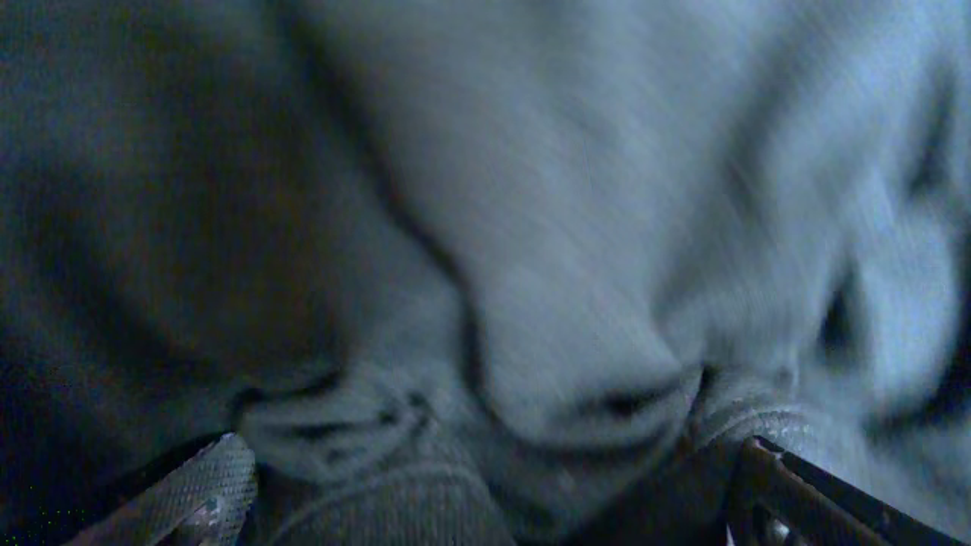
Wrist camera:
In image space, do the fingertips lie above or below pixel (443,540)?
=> Above.
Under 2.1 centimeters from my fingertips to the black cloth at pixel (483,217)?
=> No.
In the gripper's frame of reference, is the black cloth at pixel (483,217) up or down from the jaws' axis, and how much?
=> Up 3.7 centimeters.
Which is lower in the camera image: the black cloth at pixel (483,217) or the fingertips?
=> The fingertips.
